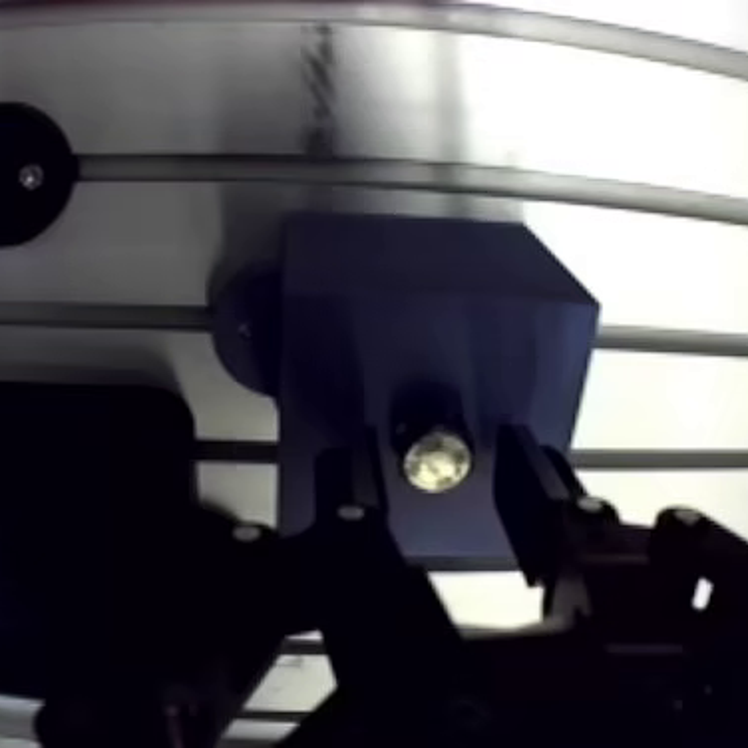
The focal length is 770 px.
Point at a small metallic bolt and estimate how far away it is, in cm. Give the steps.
Location: (436, 460)
Endpoints: (414, 485), (462, 437)
Apparent size = sqrt((462 - 414)^2 + (485 - 437)^2) = 68 px
Actual size: about 1.6 cm
Depth = focal length * actual size / apparent size = 770 * 1.6 / 68 = 18.1 cm
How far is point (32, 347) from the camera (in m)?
0.250
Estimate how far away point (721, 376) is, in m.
0.255
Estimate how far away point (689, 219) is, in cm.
22.8
